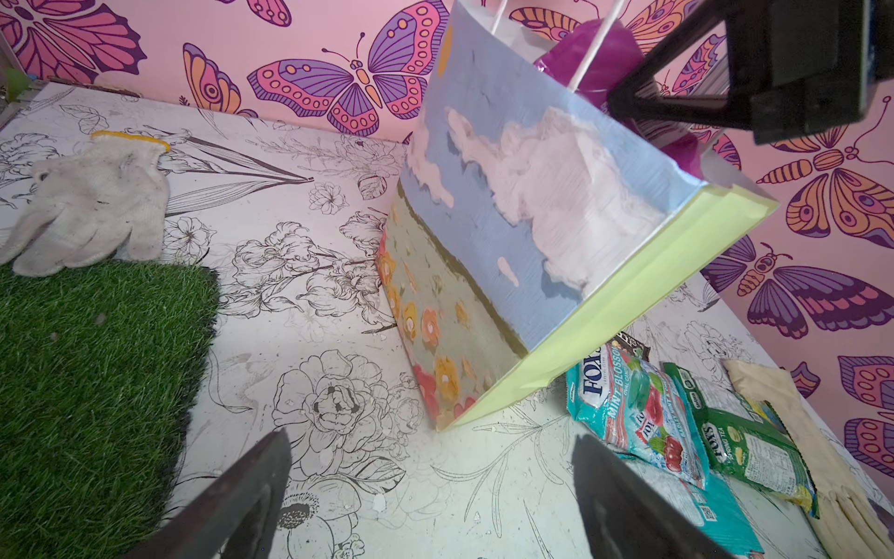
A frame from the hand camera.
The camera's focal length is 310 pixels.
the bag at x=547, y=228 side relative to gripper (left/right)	Right
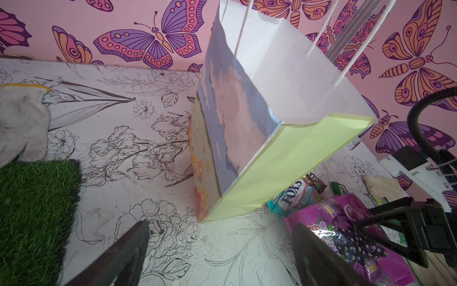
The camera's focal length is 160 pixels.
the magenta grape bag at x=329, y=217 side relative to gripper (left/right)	Right
